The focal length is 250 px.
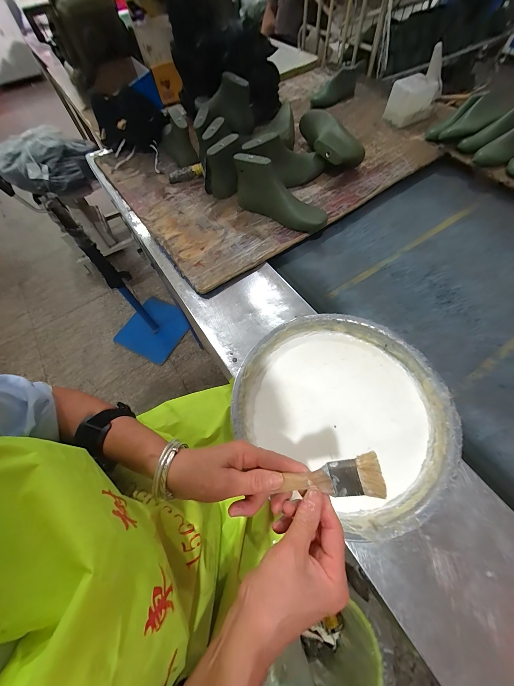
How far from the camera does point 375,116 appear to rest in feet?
2.934

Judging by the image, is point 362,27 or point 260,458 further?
point 362,27

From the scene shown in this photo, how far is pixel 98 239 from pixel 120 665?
1.927 m

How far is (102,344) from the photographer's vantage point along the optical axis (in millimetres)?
1402

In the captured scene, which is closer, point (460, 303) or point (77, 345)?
point (460, 303)

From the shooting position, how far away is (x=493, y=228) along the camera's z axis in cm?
68.3

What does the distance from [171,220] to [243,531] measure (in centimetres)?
77.7

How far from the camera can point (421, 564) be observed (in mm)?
359

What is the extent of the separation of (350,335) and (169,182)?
78.6cm

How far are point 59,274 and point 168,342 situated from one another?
1.010 metres

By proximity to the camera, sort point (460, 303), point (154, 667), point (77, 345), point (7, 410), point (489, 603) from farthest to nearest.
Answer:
point (77, 345) → point (460, 303) → point (489, 603) → point (7, 410) → point (154, 667)

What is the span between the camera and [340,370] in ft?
1.485

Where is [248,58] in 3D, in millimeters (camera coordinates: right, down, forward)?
(-26, -905, 796)

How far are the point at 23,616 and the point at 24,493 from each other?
0.060m

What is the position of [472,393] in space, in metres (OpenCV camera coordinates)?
(0.429, 0.100, 0.499)

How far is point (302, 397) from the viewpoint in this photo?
435mm

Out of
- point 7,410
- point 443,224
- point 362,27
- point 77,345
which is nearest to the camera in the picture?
point 7,410

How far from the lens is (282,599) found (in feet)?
0.634

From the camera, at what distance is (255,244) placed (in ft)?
2.190

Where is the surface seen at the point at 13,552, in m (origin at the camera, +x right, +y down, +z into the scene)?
(-0.136, 0.117, 0.139)

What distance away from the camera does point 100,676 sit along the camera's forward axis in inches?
5.37

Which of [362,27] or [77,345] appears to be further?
[77,345]

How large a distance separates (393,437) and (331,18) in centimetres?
175.7
